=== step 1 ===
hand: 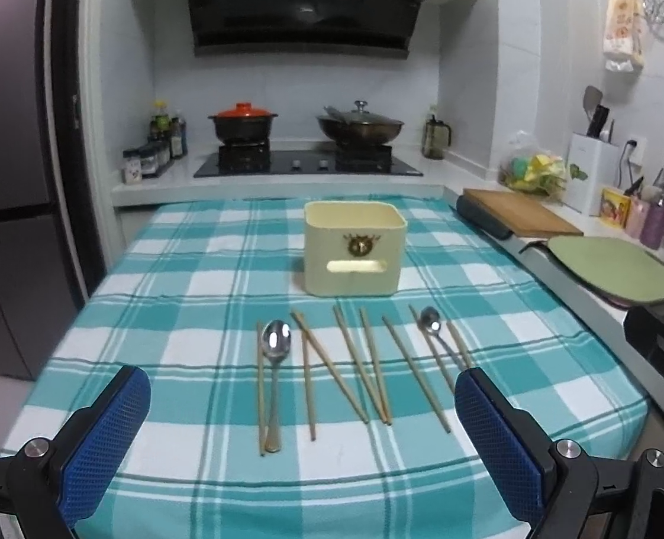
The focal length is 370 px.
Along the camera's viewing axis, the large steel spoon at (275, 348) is forty-six centimetres out.
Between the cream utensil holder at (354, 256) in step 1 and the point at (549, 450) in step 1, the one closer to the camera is the point at (549, 450) in step 1.
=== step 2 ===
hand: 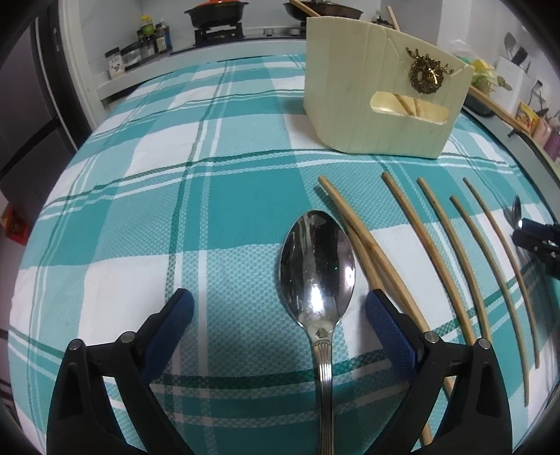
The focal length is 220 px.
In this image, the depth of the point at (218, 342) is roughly ten centimetres.
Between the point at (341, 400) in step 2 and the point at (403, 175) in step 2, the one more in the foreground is the point at (341, 400) in step 2.
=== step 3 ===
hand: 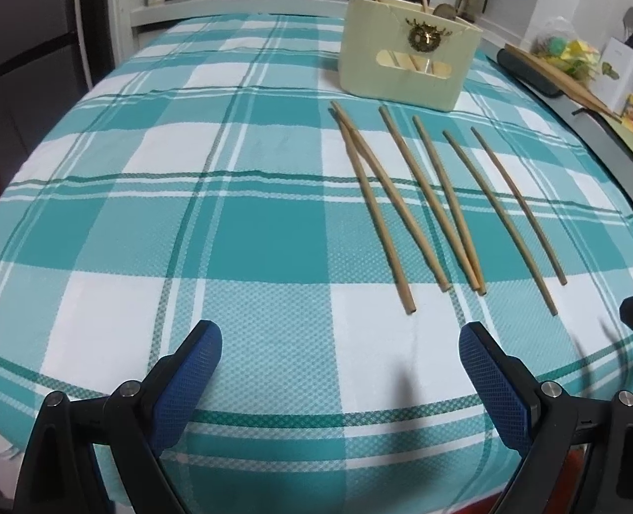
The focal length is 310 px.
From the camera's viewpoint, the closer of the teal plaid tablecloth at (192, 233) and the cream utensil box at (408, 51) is the teal plaid tablecloth.
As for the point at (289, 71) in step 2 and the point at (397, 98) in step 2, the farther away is the point at (289, 71) in step 2.
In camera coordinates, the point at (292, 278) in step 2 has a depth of eleven centimetres.
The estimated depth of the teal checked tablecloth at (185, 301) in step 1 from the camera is fifty-six centimetres.
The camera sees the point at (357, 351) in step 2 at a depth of nine centimetres.
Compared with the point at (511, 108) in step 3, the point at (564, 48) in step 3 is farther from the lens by thirteen centimetres.
